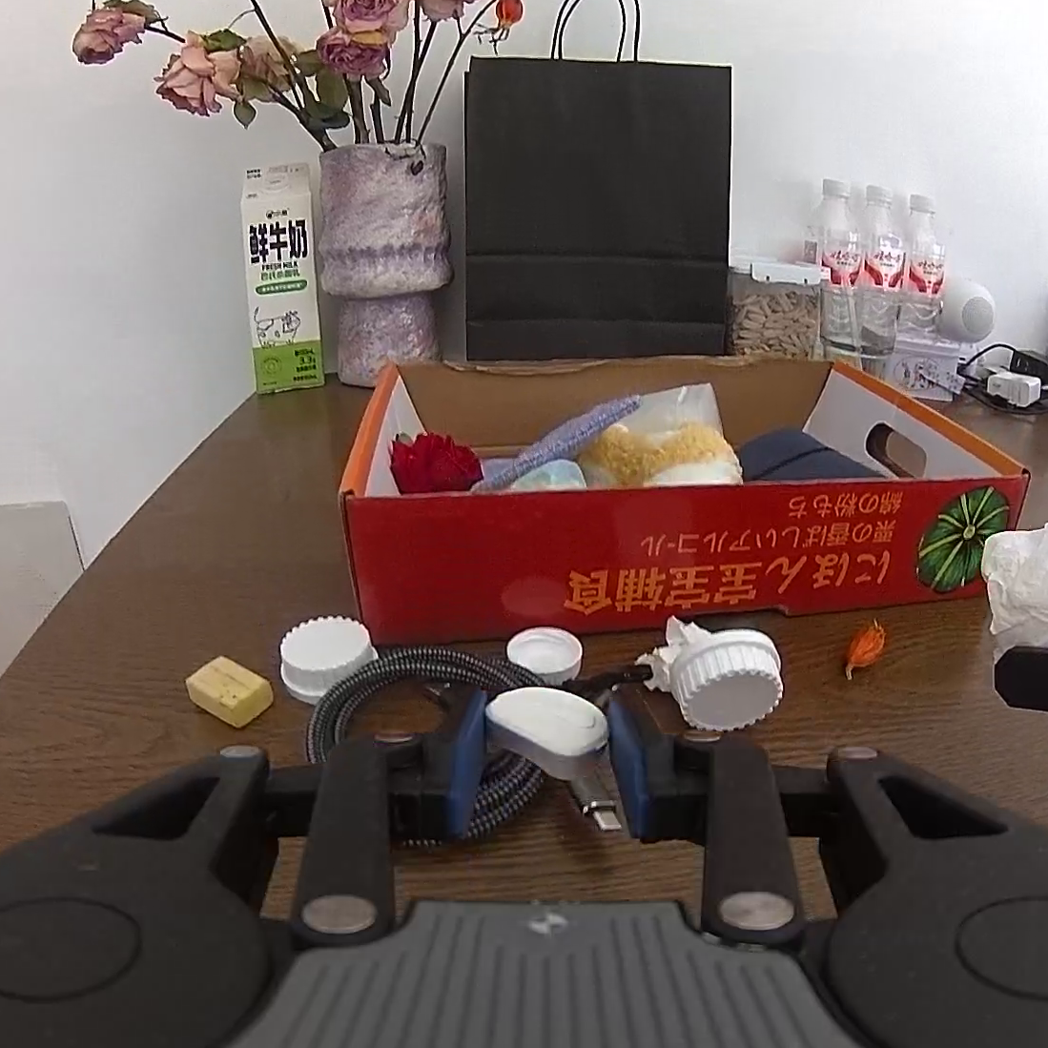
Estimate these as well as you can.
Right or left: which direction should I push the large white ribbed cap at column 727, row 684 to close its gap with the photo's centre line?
left

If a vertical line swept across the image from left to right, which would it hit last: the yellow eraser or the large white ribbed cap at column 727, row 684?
the large white ribbed cap

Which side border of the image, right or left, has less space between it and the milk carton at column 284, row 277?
left

